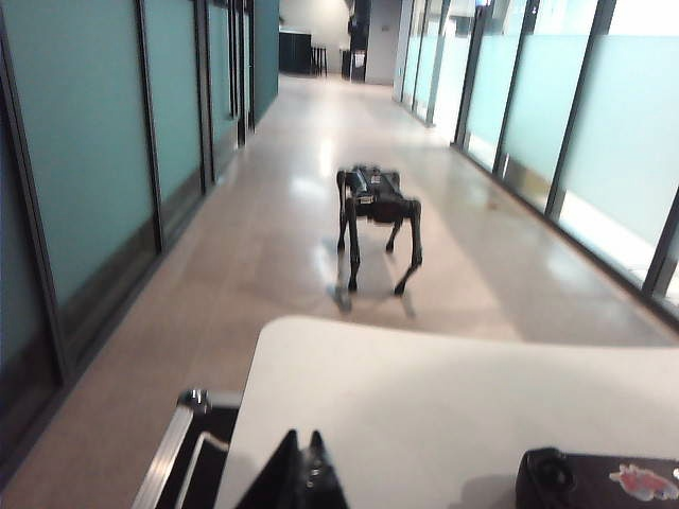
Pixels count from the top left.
How far should I advance the hand so its fingertips are level with the red sticker?
[A] 11.4 inches
[B] 7.4 inches
B
Looking at the wrist feed, should the fingers be moved up or down to point at the red sticker?
[A] up
[B] down
B
Which way is the red sticker, left or right of the gripper jaws?
[A] left
[B] right
B
